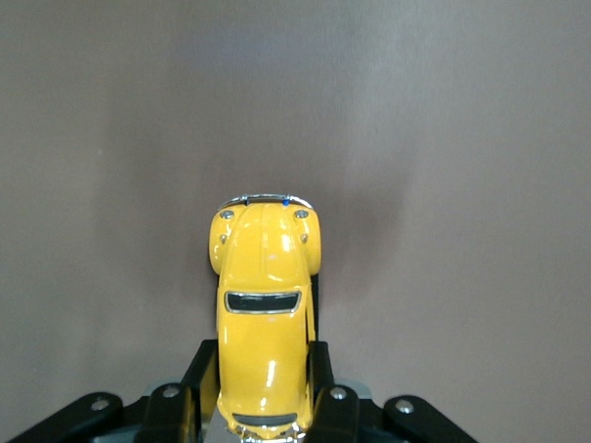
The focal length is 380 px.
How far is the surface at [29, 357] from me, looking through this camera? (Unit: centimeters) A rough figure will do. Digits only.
18
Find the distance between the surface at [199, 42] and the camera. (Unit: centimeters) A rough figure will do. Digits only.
17
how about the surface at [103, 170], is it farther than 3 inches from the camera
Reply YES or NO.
YES.
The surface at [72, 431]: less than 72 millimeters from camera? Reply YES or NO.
NO.
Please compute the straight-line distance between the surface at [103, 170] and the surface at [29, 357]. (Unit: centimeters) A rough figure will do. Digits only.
10
